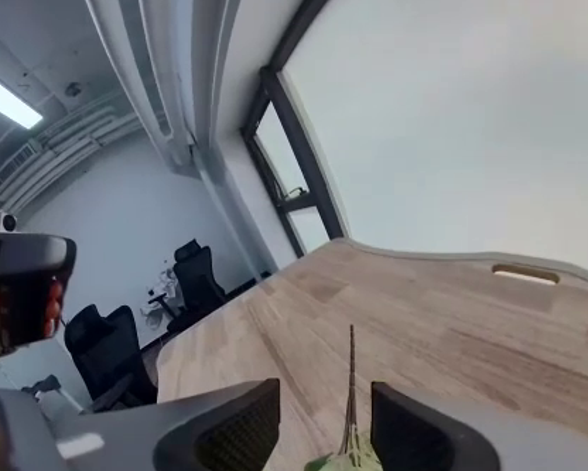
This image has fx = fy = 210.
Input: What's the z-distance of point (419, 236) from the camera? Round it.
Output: Depth: 0.9 m.
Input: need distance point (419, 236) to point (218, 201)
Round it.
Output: roughly 2.3 m
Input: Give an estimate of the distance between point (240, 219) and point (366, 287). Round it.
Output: About 2.4 m apart.
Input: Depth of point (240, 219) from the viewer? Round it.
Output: 2.7 m from the camera.
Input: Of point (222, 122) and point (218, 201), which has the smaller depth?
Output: Point (222, 122) is in front.
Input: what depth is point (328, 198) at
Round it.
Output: Its depth is about 1.4 m.
